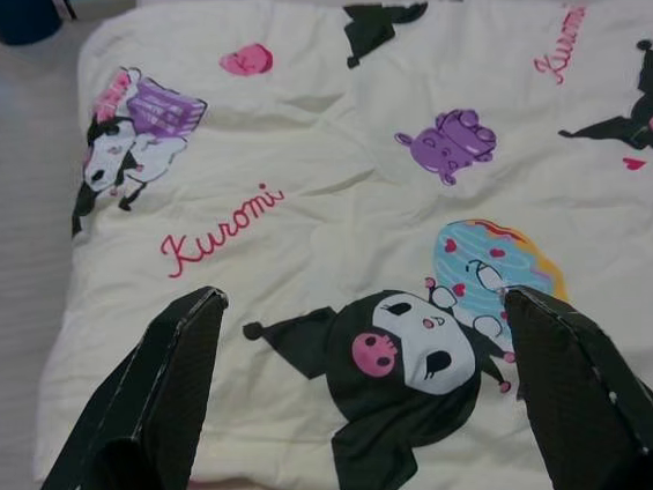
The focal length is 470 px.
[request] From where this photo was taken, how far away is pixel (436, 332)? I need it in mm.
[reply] Approximately 408 millimetres.
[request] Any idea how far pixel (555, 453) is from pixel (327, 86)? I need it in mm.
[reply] Approximately 557 millimetres.
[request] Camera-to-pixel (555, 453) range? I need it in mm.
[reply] Approximately 87 millimetres.
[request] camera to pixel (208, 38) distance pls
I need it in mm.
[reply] Approximately 641 millimetres.
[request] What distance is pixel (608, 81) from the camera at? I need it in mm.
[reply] Approximately 591 millimetres.
